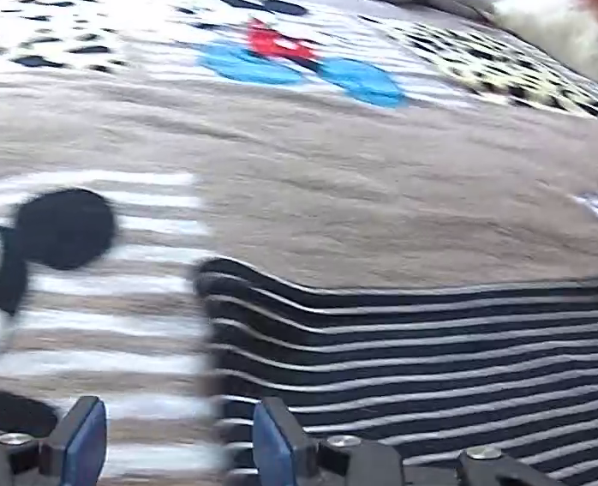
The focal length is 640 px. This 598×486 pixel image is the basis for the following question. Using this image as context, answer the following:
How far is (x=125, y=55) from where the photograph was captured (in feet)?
1.657

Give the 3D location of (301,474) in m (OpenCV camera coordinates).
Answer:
(0.001, 0.039, 0.103)

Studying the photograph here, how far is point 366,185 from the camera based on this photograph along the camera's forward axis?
0.392m

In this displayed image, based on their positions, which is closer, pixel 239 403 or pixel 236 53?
pixel 239 403

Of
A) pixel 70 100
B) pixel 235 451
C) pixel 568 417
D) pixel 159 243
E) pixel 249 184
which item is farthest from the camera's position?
pixel 70 100

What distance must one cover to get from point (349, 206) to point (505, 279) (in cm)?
9.8

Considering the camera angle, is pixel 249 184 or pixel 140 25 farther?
pixel 140 25

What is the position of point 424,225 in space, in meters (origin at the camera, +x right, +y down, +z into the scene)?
(0.074, -0.011, 0.369)

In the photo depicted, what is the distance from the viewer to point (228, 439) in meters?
0.213

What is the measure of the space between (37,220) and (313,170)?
17.3 centimetres

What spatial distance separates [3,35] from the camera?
1.644ft

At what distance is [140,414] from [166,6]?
555 millimetres

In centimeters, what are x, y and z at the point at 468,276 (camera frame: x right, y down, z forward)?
(9.3, 1.7, 33.9)

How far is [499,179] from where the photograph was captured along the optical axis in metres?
0.454

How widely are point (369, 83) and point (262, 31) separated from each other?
147 millimetres

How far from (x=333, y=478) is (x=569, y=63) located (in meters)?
0.934

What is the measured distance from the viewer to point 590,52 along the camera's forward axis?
2.810 ft

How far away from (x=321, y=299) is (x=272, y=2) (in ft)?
1.936

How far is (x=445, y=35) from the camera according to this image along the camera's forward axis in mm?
822

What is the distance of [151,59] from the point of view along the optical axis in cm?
50.6

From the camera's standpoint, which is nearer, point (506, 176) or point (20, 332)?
point (20, 332)

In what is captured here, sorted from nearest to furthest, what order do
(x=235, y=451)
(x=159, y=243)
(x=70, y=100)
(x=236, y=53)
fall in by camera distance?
1. (x=235, y=451)
2. (x=159, y=243)
3. (x=70, y=100)
4. (x=236, y=53)

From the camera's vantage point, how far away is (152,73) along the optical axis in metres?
0.477
